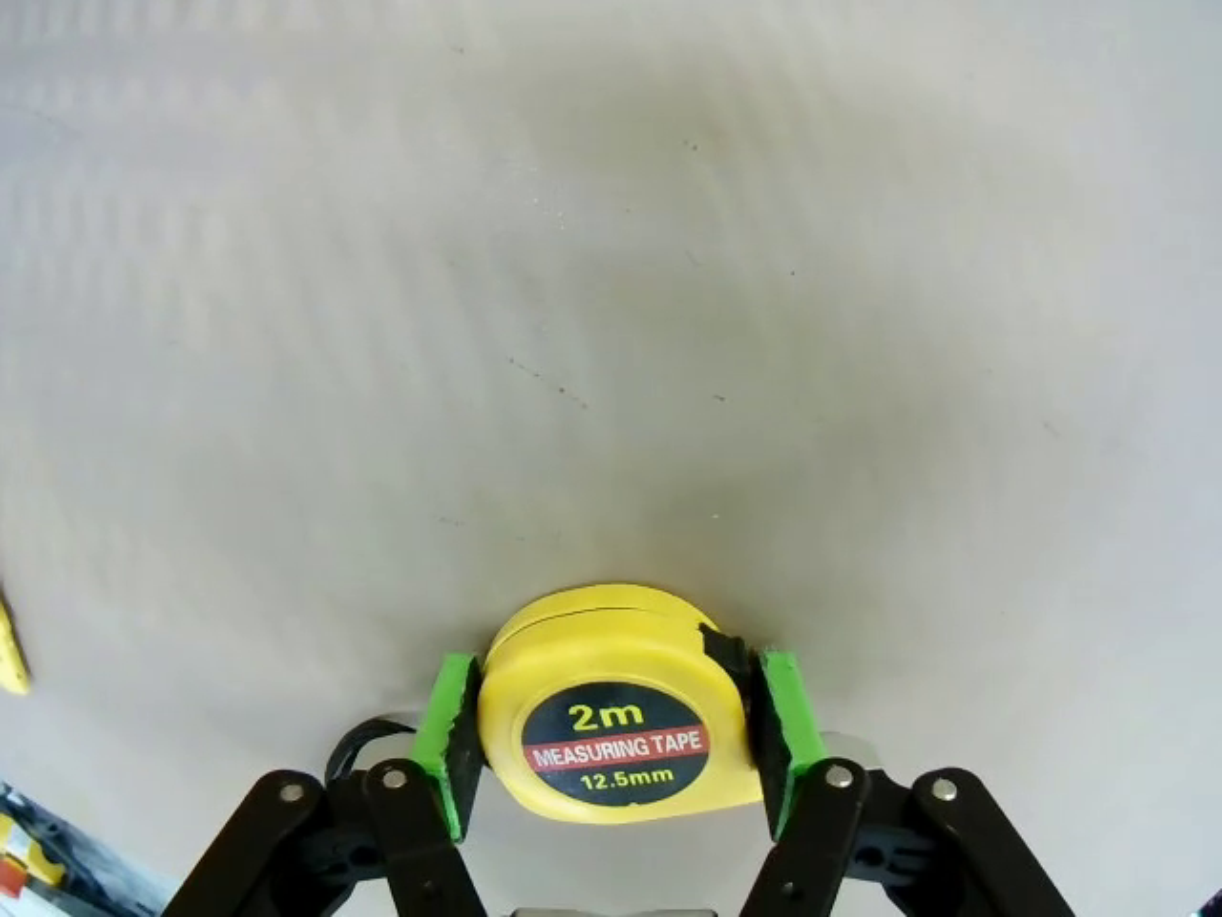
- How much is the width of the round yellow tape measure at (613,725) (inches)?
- ~1.9 inches
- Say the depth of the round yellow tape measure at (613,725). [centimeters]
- ~12.0 centimeters
